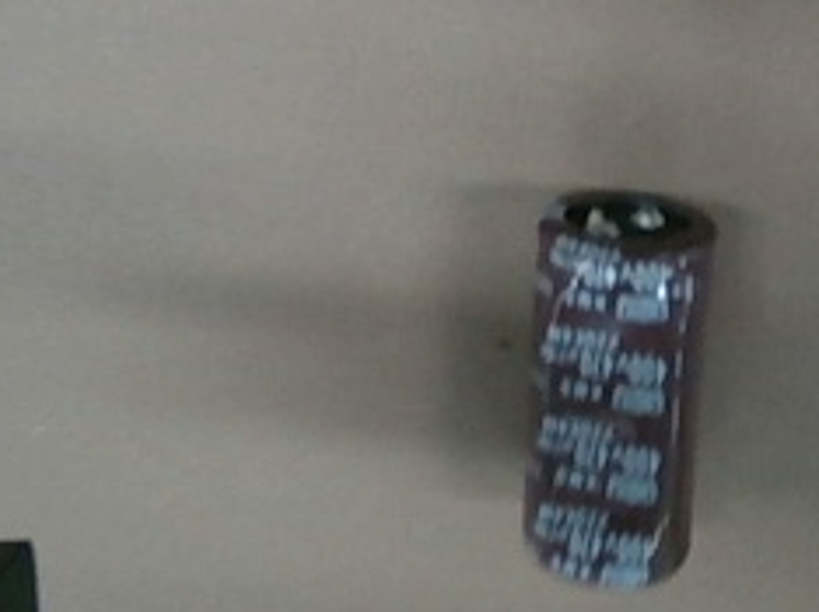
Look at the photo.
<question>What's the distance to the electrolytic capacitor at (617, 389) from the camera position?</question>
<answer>Roughly 22.0 cm</answer>
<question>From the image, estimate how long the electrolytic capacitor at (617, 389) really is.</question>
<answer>Roughly 6.6 cm</answer>
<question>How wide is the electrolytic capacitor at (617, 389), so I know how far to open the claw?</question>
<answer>Roughly 2.7 cm</answer>
